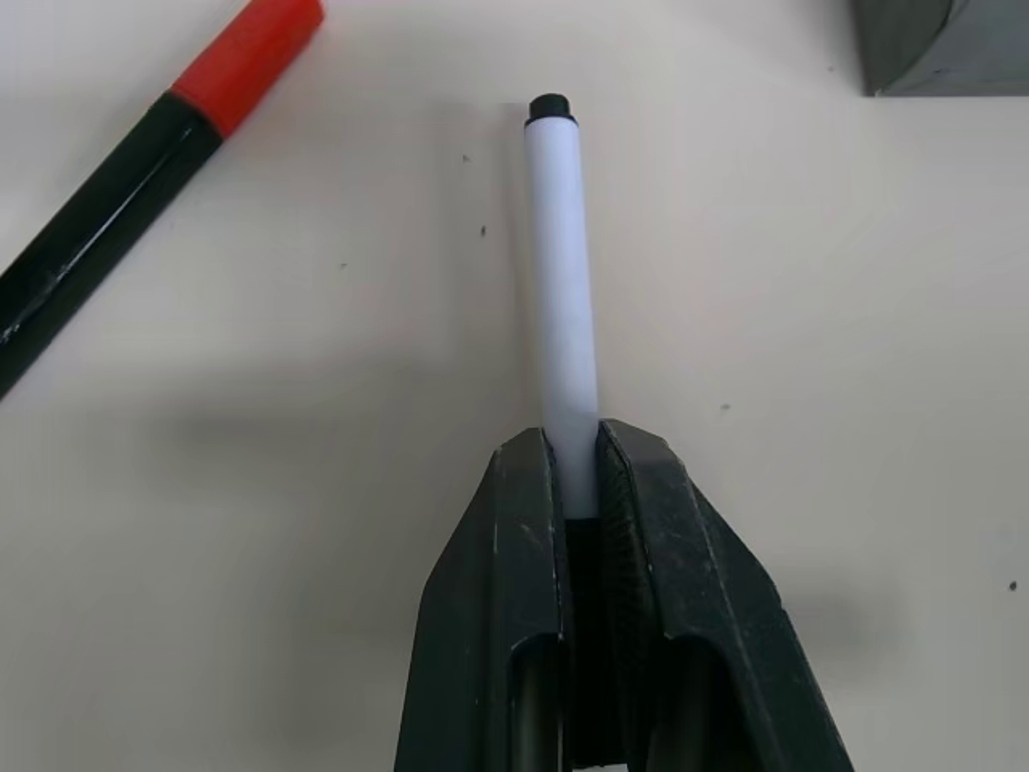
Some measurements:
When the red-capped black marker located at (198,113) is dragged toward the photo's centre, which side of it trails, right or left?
left
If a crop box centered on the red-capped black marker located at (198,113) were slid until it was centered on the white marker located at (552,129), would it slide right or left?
right
